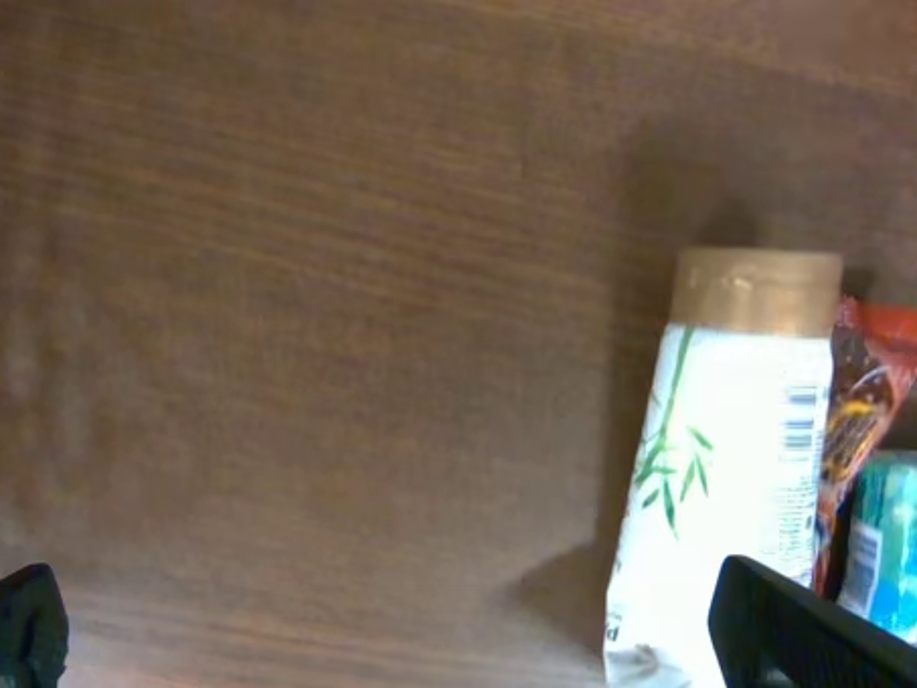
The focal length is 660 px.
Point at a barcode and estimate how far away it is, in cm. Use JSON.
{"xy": [796, 430], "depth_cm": 19.9}
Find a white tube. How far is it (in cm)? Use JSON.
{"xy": [715, 476], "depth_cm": 20.6}
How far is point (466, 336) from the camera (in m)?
0.250
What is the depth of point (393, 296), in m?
0.249
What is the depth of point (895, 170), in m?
0.235
